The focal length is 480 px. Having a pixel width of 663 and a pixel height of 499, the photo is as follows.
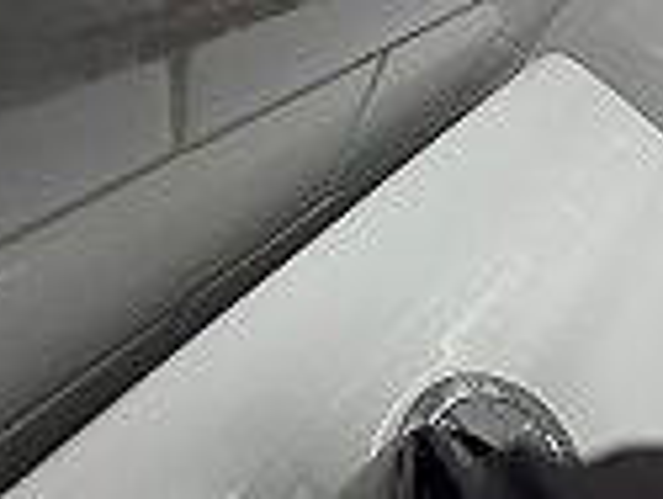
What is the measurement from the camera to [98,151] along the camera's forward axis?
0.101 meters

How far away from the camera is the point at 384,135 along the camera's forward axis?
249mm

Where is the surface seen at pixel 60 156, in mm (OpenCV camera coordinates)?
(-52, -18, 95)

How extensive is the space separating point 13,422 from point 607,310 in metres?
0.234

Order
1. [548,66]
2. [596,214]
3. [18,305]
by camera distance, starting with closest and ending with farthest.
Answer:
1. [18,305]
2. [596,214]
3. [548,66]

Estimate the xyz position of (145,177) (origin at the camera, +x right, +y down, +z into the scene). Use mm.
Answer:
(-46, -18, 120)

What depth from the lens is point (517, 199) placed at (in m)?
0.229

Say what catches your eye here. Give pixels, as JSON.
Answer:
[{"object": "flush button", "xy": [501, 400]}]

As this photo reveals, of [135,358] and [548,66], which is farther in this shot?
[548,66]

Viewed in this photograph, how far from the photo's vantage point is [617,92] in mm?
341

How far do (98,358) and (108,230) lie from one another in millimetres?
75

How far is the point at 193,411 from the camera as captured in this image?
148 mm

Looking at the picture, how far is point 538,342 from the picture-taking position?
188 mm

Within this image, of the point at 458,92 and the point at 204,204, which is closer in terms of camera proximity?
the point at 204,204

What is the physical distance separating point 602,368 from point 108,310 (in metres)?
0.188

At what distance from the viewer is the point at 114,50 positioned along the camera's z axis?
8.6 centimetres

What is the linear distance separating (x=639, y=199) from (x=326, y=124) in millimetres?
184

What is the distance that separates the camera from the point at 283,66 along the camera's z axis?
5.18 inches
